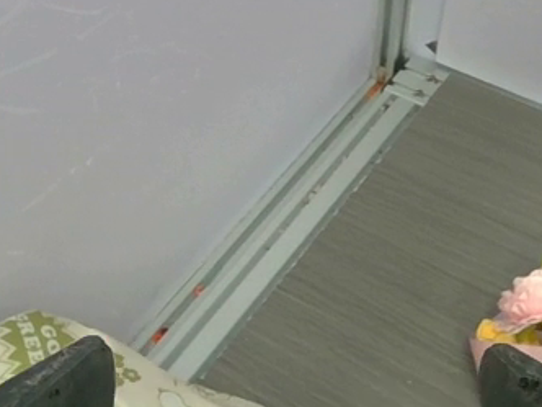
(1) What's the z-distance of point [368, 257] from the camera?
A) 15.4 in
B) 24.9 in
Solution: B
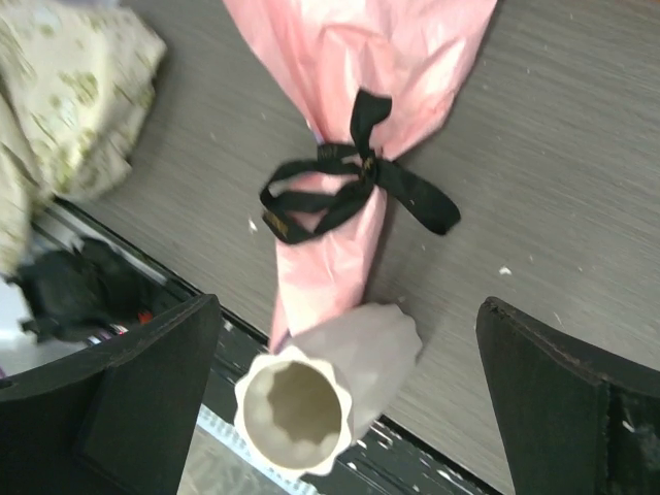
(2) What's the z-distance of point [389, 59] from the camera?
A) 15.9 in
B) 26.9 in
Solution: A
